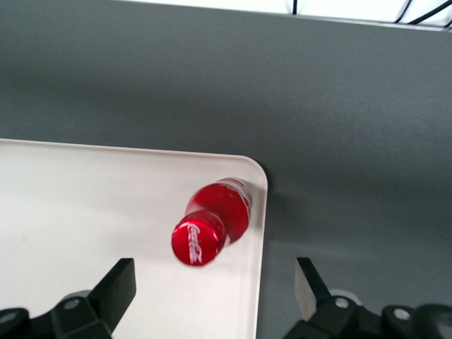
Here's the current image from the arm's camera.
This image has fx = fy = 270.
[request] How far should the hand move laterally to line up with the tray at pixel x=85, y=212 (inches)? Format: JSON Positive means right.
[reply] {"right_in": -6.6}
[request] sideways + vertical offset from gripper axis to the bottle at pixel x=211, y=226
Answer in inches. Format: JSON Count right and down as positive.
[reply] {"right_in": -0.1, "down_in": -0.6}
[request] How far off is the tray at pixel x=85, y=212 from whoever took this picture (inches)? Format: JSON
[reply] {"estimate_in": 13.2}
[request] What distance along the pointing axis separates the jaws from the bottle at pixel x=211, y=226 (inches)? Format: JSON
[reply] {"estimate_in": 0.7}
